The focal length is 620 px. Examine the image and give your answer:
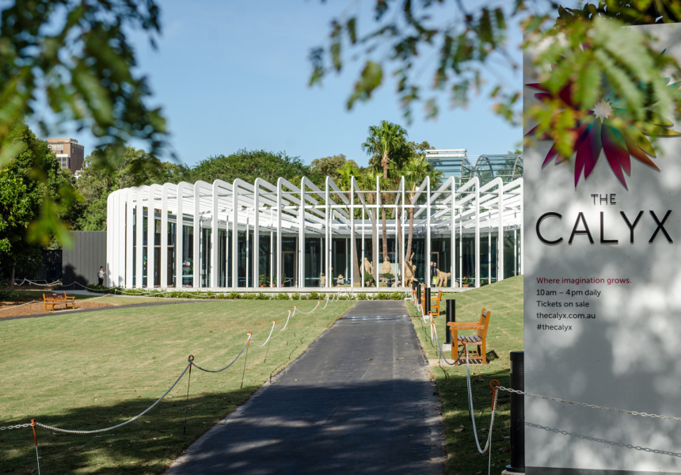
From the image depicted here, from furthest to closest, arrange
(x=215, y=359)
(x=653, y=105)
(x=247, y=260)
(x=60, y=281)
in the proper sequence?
1. (x=60, y=281)
2. (x=247, y=260)
3. (x=215, y=359)
4. (x=653, y=105)

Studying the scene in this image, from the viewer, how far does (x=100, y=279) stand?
40000mm

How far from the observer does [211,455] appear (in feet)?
21.0

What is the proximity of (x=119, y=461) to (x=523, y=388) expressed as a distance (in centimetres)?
402

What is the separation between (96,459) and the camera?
6371 millimetres

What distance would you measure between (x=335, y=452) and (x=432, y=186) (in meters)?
40.8

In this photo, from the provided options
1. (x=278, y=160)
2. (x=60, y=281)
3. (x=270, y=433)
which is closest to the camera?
(x=270, y=433)

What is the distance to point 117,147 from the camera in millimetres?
2285

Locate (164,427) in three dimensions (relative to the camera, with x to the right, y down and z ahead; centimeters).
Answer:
(-215, 232, 759)

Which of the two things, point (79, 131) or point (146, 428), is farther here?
point (146, 428)

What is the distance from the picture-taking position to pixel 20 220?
2805cm

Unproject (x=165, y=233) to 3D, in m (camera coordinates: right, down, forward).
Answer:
(-9.57, -0.19, 34.00)

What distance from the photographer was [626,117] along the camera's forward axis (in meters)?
5.14

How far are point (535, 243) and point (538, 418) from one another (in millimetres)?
1501

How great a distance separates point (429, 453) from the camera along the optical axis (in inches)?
248

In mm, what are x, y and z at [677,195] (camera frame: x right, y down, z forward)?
(2785, -350, 5152)

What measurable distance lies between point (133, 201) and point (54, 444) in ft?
103

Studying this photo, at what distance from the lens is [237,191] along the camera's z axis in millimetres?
32406

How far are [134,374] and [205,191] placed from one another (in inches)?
936

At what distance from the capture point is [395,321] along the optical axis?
18828 millimetres

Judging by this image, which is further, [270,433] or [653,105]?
[270,433]

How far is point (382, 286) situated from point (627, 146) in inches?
1217

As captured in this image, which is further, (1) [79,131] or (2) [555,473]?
(2) [555,473]
